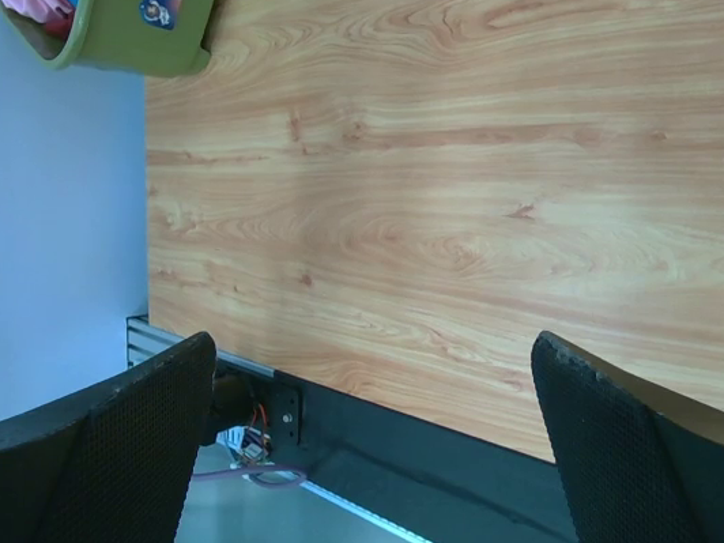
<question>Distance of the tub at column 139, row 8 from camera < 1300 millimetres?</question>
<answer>Yes.</answer>
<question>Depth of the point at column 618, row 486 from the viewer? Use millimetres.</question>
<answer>96 millimetres.</answer>
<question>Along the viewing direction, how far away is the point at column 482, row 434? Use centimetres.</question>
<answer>47 centimetres.</answer>
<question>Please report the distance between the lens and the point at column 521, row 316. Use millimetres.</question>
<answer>434 millimetres.</answer>
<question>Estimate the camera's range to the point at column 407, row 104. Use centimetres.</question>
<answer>49 centimetres.</answer>
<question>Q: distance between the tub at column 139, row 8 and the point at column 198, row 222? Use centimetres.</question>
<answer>27 centimetres.</answer>
